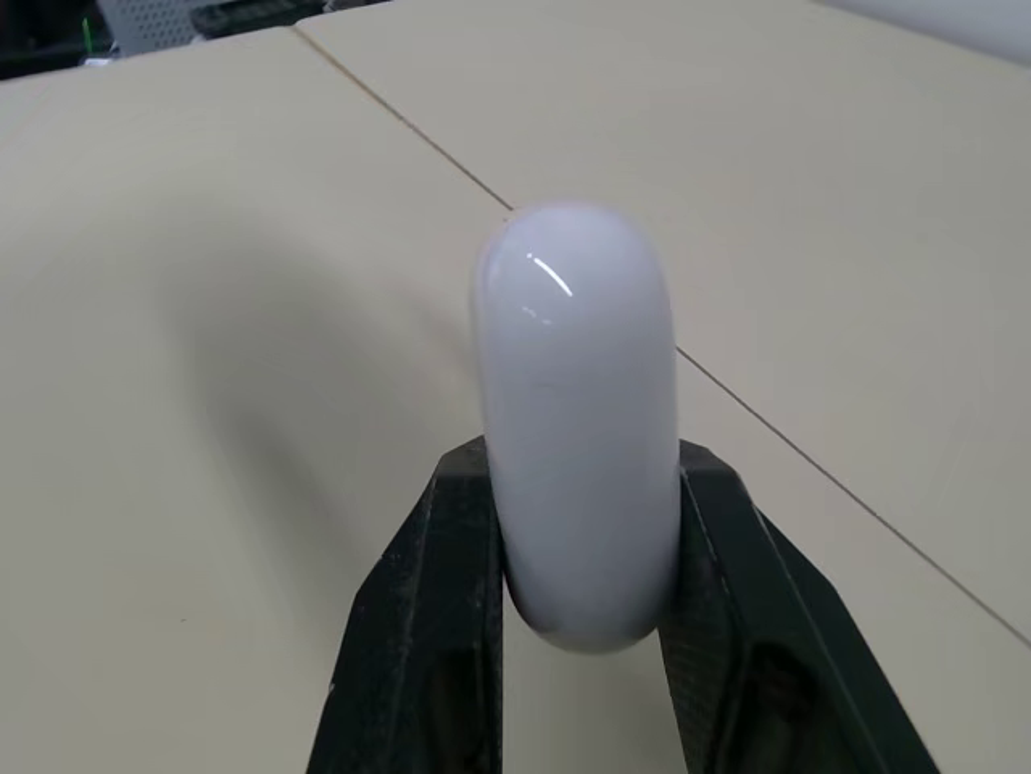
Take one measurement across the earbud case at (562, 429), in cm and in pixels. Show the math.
True size ≈ 2.1 cm
Opposite edges: (485, 437), (675, 418)
Apparent size = √((675 − 485)² + (437 − 418)²) = 191 px
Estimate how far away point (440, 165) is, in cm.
36.8
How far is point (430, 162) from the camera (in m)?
0.372
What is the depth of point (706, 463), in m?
0.076
